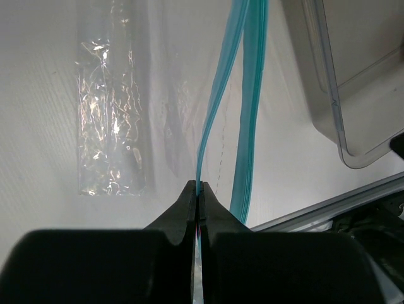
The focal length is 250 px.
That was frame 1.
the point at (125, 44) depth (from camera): 24.9 centimetres
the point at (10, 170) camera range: 26.1 centimetres
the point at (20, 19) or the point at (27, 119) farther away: the point at (27, 119)
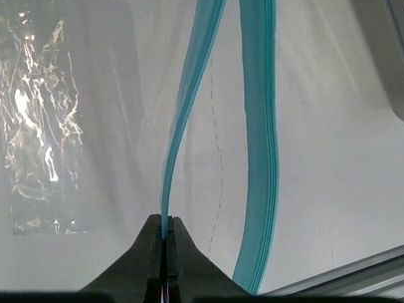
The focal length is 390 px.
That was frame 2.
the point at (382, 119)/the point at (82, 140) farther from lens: the point at (382, 119)
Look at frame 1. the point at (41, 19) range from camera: 21.8 centimetres
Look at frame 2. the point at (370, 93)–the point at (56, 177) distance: 27.2 centimetres
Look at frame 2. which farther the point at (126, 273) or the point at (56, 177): the point at (56, 177)
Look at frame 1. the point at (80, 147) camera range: 27.6 centimetres
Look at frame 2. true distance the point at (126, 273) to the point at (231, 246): 29.8 centimetres
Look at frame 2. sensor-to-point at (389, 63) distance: 34.0 centimetres
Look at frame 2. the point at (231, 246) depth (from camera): 37.3 centimetres
